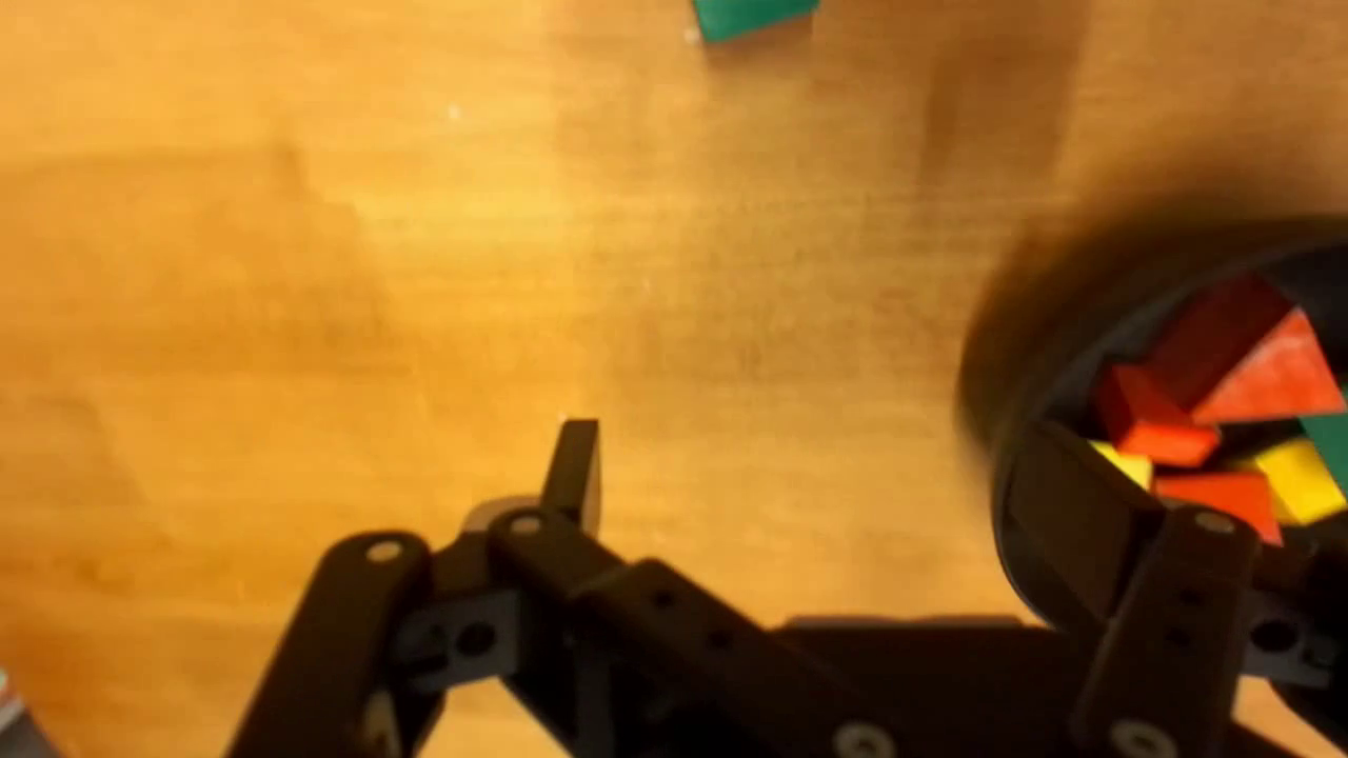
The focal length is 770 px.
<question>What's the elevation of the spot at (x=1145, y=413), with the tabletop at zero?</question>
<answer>Around 0.035 m</answer>
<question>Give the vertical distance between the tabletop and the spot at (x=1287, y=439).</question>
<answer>Around 0.015 m</answer>
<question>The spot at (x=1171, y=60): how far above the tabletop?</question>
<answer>Around 0.000 m</answer>
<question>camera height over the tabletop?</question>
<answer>Around 0.265 m</answer>
